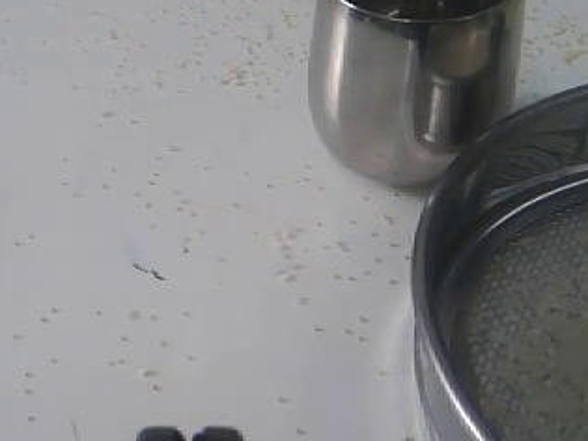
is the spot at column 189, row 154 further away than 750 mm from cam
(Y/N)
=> N
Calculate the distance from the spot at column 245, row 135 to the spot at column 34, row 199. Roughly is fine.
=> approx. 89 mm
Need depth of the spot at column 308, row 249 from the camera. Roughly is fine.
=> approx. 327 mm
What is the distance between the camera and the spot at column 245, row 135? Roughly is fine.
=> approx. 375 mm
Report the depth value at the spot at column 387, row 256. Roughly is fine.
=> approx. 325 mm
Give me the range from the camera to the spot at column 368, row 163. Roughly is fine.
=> approx. 338 mm
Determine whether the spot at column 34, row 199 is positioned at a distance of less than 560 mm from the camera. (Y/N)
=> Y
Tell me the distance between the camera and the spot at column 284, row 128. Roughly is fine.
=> approx. 379 mm
